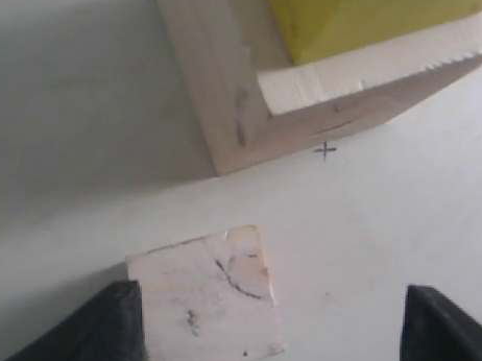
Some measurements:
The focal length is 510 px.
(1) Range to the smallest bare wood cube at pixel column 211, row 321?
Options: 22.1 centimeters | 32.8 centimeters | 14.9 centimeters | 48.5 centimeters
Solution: 14.9 centimeters
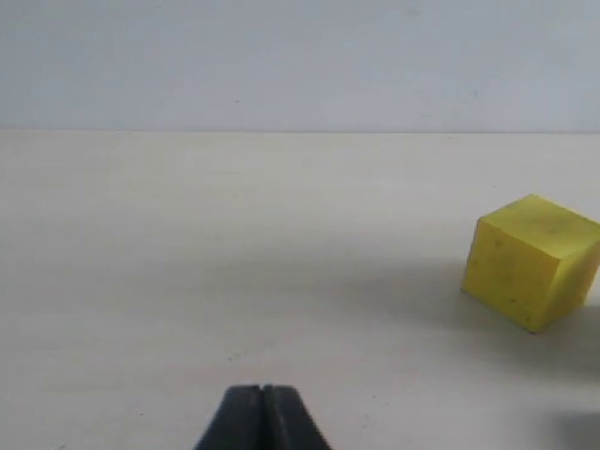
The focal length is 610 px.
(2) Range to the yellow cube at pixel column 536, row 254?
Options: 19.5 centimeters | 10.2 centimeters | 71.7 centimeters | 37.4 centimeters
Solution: 37.4 centimeters
